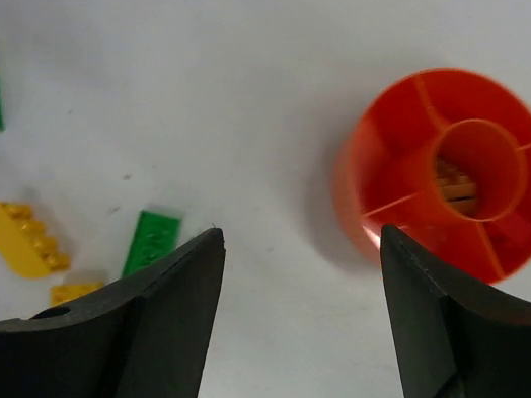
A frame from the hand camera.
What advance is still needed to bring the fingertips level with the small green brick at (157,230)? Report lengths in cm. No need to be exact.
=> 9 cm.
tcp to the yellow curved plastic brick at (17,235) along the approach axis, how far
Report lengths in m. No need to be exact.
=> 0.07 m.
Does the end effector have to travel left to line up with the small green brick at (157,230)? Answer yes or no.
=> Yes.
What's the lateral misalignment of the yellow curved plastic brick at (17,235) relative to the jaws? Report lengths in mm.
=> Left: 202 mm.
